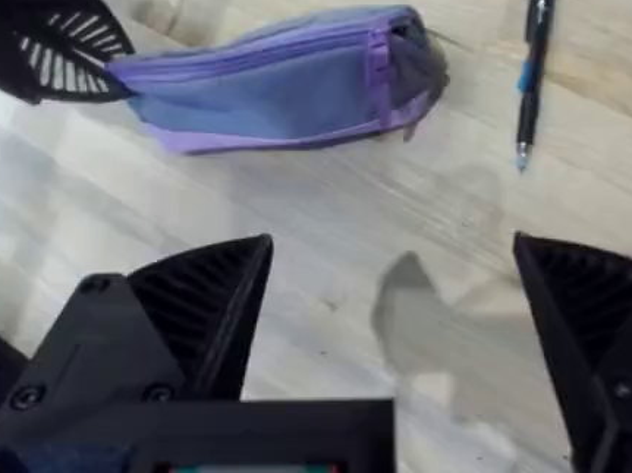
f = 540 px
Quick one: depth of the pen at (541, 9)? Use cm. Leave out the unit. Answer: 36.7
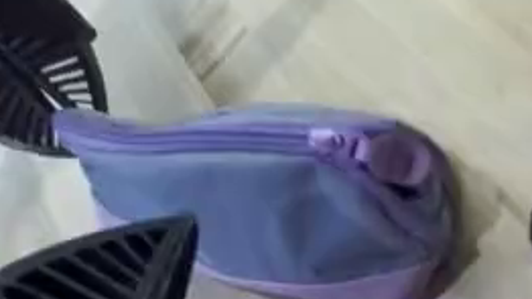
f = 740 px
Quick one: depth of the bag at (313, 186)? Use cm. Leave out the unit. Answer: 28.5
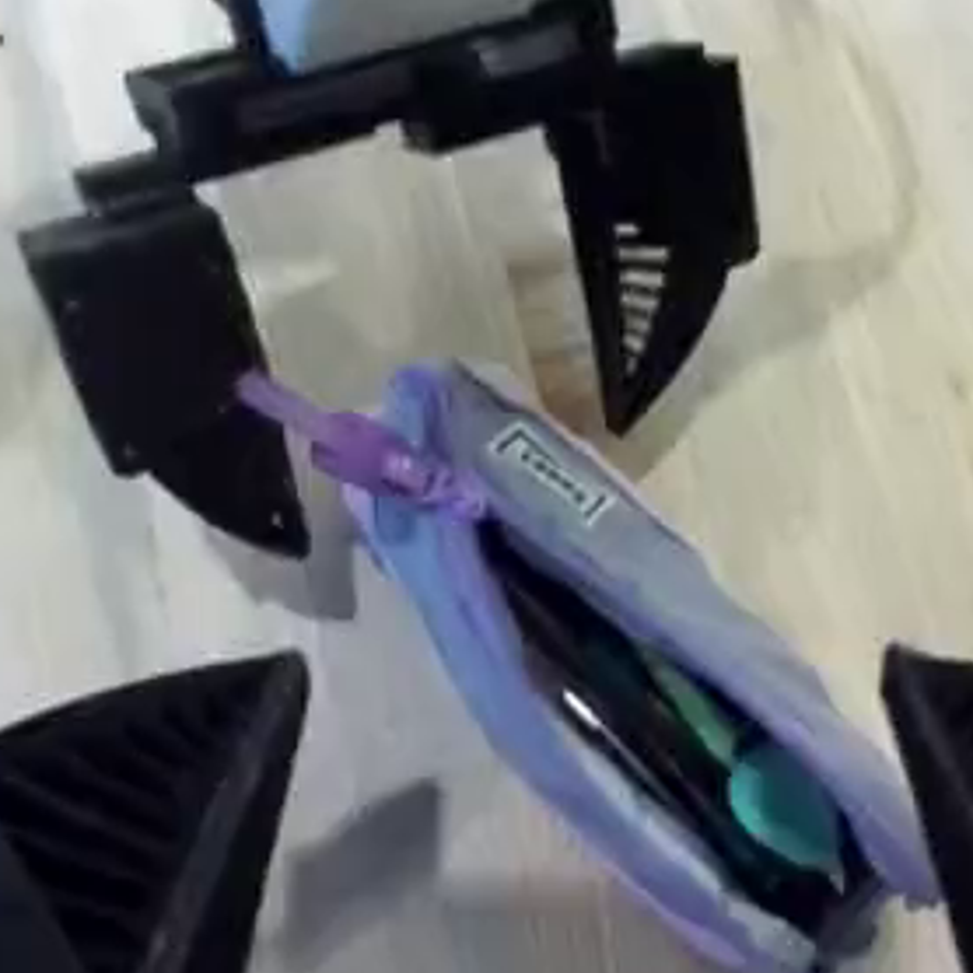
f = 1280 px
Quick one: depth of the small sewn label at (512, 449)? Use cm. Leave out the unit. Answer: 37.1
